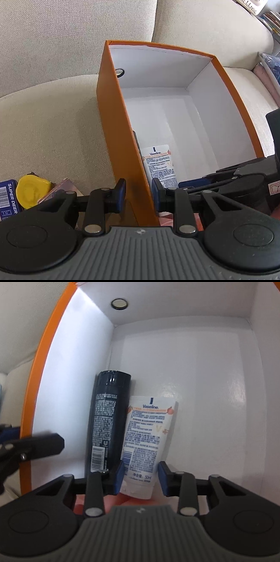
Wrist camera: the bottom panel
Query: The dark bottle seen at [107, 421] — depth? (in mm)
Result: 158mm
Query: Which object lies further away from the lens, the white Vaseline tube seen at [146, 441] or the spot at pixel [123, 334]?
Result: the spot at pixel [123, 334]
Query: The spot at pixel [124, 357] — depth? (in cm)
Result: 19cm
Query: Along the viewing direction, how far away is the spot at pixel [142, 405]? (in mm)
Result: 161mm
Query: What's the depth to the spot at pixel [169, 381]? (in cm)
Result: 17cm
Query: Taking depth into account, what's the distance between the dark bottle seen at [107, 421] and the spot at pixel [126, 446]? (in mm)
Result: 31mm
